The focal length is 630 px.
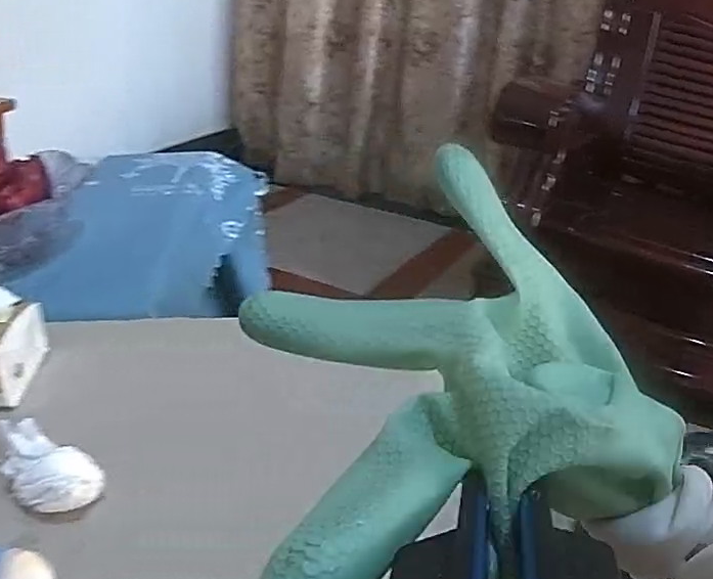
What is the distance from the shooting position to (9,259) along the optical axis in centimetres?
64.6

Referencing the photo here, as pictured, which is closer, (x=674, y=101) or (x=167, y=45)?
(x=674, y=101)

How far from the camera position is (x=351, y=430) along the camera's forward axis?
44.7 cm

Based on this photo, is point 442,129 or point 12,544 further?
point 442,129

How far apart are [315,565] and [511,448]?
0.041 meters

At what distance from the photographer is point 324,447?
1.413 feet

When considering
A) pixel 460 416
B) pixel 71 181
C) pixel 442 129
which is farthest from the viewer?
pixel 442 129

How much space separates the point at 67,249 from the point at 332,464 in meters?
0.492

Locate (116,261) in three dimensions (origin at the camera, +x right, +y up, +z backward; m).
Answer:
(-0.284, 0.035, -0.697)

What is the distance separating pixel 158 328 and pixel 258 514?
0.246m

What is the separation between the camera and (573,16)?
5.728 feet

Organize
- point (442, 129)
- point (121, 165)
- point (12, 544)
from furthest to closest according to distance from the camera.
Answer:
point (442, 129) → point (121, 165) → point (12, 544)

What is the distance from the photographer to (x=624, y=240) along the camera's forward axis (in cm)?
118.0

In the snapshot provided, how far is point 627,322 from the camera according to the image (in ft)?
3.856

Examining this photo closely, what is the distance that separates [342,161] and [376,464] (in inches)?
90.40

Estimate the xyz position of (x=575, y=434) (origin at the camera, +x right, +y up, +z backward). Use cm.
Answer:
(4.0, -2.7, -11.0)

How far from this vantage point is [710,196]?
4.893ft

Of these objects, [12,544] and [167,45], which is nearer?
[12,544]

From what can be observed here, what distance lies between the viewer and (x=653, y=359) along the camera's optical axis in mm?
1170

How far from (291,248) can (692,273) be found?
4.037ft

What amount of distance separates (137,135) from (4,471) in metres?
2.130

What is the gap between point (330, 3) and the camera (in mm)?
2128

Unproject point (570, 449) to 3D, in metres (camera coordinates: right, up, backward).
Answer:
(0.039, -0.030, -0.108)
